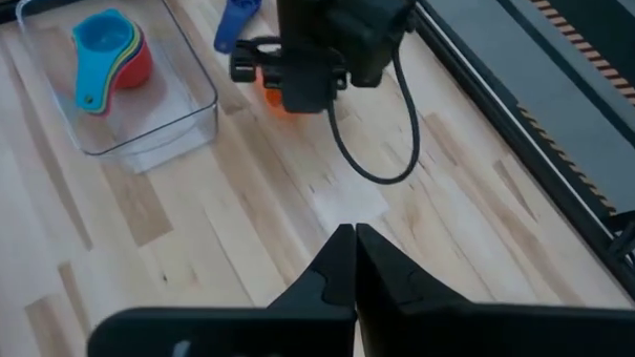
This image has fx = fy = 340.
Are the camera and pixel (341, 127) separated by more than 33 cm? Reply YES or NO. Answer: YES
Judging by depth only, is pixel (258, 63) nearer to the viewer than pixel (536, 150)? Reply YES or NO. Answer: YES
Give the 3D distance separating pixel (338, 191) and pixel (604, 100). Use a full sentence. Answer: distance from pixel (338, 191) to pixel (604, 100) is roughly 193.0 cm
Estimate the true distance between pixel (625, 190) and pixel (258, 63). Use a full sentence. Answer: From pixel (625, 190) to pixel (258, 63) it is 186.5 cm.
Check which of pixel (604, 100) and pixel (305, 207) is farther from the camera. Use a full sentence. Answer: For pixel (604, 100) versus pixel (305, 207), the deeper object is pixel (604, 100).
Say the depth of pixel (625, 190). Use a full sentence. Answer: Pixel (625, 190) lies at roughly 153.1 cm from the camera.
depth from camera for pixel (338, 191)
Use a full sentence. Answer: The scene depth at pixel (338, 191) is 48.0 cm.
